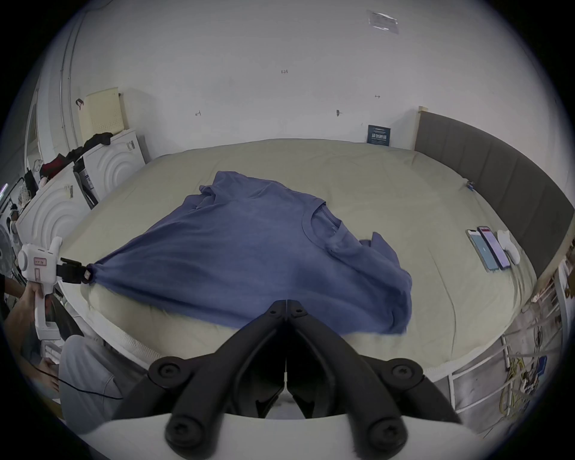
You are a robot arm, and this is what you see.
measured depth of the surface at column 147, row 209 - 44 centimeters
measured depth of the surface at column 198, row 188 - 51 centimeters
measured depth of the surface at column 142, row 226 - 38 centimeters
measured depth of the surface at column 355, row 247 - 24 centimeters
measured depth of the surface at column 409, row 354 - 15 centimeters
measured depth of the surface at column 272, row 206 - 40 centimeters
